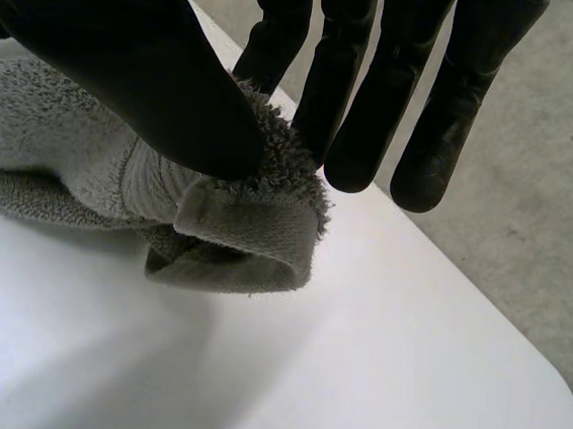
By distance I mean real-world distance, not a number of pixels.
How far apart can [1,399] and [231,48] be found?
71.9 cm

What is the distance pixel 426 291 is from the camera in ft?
1.78

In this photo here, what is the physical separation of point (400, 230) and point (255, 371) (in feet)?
1.35

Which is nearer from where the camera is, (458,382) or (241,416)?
(241,416)

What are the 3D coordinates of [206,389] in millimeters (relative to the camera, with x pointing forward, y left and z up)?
(261, 52, -112)

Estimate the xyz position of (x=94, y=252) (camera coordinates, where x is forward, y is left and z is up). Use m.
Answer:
(0.278, 0.133, -0.026)

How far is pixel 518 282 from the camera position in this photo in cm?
64.0

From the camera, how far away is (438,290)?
1.862ft

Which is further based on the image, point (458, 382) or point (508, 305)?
point (508, 305)

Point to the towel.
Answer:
[245, 234]

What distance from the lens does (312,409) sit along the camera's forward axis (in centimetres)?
29.9

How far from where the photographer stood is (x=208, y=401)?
0.26 m

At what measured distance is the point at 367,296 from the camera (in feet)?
1.47

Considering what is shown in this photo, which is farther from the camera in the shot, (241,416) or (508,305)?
(508,305)

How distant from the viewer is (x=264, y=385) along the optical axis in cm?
28.9

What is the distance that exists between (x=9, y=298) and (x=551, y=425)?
597 mm

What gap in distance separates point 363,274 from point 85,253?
0.31 m

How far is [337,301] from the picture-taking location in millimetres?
410
